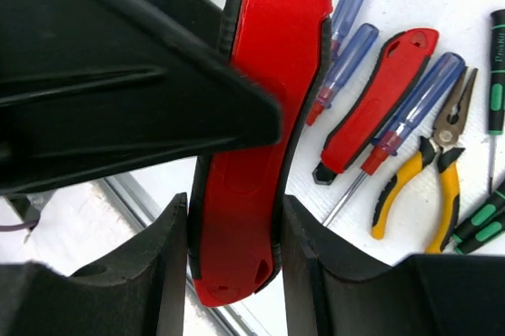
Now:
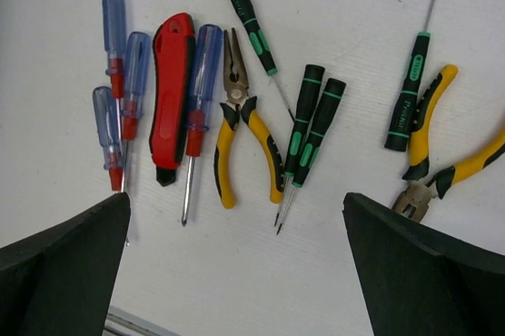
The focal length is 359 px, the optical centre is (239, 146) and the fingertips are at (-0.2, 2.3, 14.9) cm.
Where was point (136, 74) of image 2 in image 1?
[349, 66]
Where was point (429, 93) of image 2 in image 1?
out of view
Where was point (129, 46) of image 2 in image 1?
[356, 36]
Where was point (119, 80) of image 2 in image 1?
[327, 63]
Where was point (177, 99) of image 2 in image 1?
[382, 112]
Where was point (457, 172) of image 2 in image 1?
out of view
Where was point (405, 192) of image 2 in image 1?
out of view
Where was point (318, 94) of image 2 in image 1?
out of view
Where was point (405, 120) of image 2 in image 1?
out of view
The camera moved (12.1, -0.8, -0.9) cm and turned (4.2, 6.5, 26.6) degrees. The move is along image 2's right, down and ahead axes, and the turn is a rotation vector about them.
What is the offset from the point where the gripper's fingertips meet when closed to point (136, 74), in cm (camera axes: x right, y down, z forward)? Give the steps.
In image 1: (349, 66)
Lens distortion: small
Without the rotation = (349, 66) rotated by (-4.2, -6.5, -26.6) degrees = (266, 64)
Parallax in x = 266 − 136 = 130 px
Pixels from centre = 266 − 239 = 27 px
Depth = (focal length × move right − pixels from centre × move ahead) / parallax = (359 × 12.1 − 27 × (-0.9)) / 130 = (4343.9 − (-24.3)) / 130 = 4368.2 / 130 = 33.6 cm
Right of the camera = (x − centre x) × depth / focal length = (136 − 239) × 33.6 / 359 = -9.6 cm
Down from the camera = (y − centre y) × depth / focal length = (74 − 146) × 33.6 / 359 = -6.7 cm
Offset = (right, down, depth) − fingertips = (-9.6, -6.7, 33.6) − (-0.2, 2.3, 14.9) = (-9.4, -9.0, 18.7) cm
Would closing now pinch that exact spot? no
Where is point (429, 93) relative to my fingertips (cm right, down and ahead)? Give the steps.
In image 1: out of view, so can't triangulate
Depth ≈ 27.9 cm
Right of the camera ≈ 14.9 cm
Down from the camera ≈ -4.2 cm
Offset = (right, down, depth) − fingertips = (14.9, -4.2, 27.9) − (-0.2, 2.3, 14.9) = (15.1, -6.5, 13.0) cm
Would closing now pinch that exact spot? no
